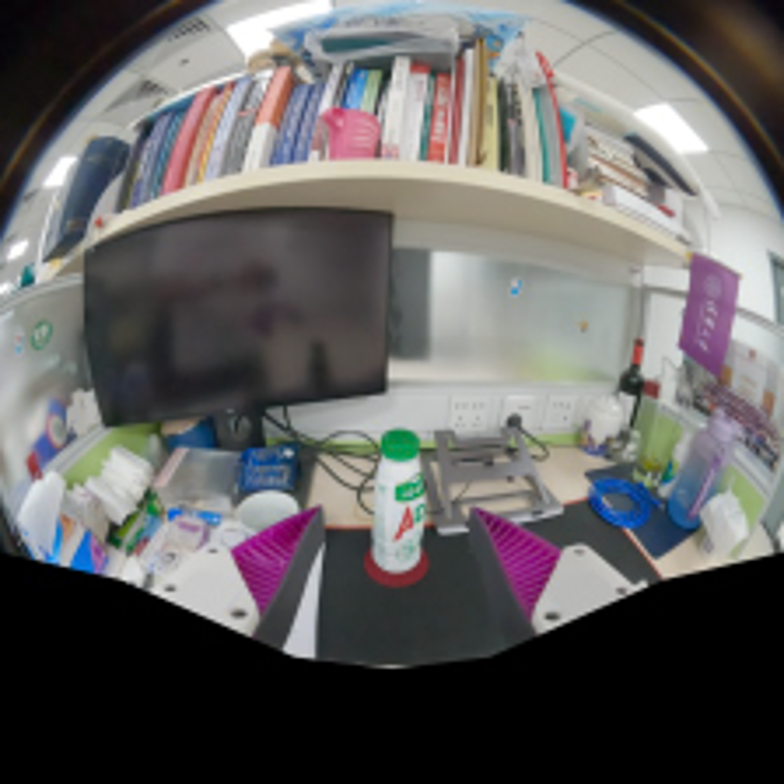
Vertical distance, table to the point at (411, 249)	0.420 m
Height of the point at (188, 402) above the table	0.186 m
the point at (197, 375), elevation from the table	0.230 m
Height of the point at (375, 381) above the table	0.180 m
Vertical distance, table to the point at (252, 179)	0.489 m
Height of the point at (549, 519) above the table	0.000 m
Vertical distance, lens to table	0.353 m
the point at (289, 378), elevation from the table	0.204 m
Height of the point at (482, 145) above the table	0.556 m
